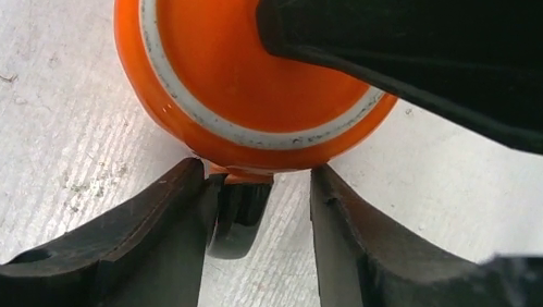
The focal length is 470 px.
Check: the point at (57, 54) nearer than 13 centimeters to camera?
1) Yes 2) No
2

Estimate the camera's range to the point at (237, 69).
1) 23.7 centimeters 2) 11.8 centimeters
2

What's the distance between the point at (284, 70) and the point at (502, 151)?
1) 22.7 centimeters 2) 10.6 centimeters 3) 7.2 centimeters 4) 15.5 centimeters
4

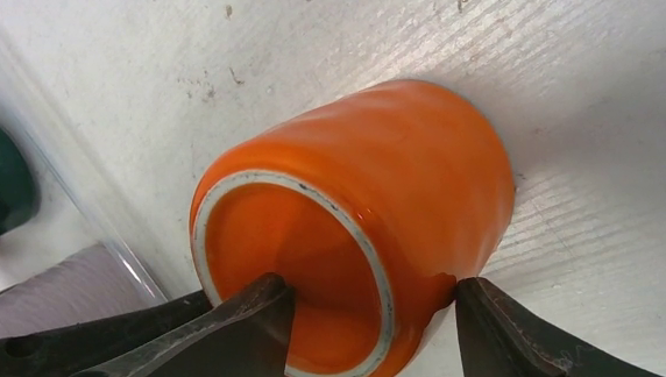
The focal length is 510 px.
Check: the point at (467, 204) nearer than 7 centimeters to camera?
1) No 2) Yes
1

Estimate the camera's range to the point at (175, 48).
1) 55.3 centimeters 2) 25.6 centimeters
2

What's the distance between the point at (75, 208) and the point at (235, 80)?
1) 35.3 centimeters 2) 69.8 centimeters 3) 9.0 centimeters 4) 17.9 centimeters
4

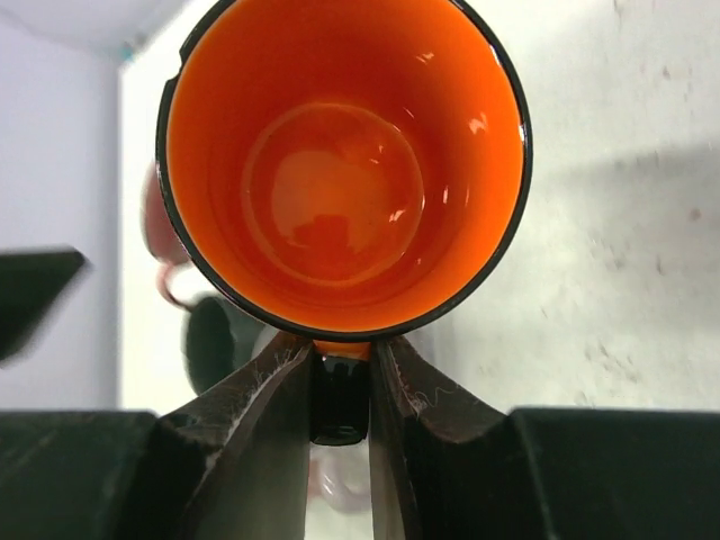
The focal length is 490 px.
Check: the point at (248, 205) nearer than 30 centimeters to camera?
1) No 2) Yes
2

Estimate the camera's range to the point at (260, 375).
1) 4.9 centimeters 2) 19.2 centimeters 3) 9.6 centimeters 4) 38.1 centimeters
3

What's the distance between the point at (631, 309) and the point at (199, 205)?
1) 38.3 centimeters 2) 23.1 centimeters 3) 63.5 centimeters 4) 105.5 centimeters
2

